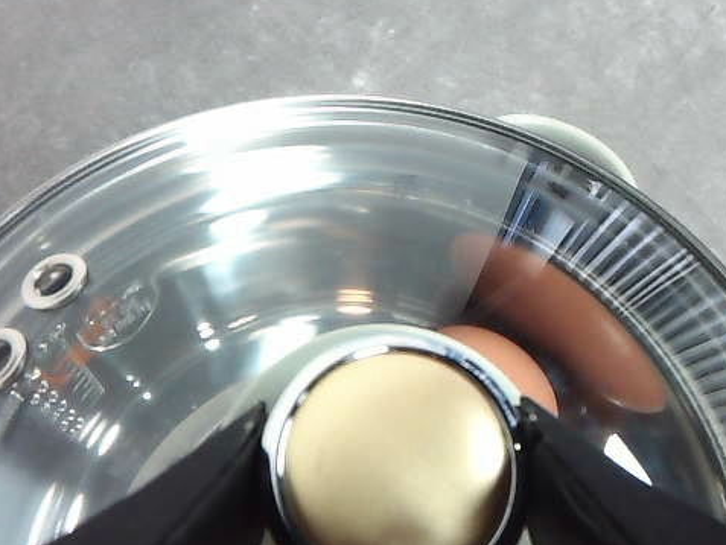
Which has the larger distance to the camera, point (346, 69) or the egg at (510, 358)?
point (346, 69)
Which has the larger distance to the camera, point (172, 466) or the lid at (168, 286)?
the lid at (168, 286)
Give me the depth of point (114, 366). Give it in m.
0.192 m
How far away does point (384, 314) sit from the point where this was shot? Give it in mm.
211 mm
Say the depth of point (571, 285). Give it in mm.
195 mm
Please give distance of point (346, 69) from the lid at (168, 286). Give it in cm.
24.8 cm
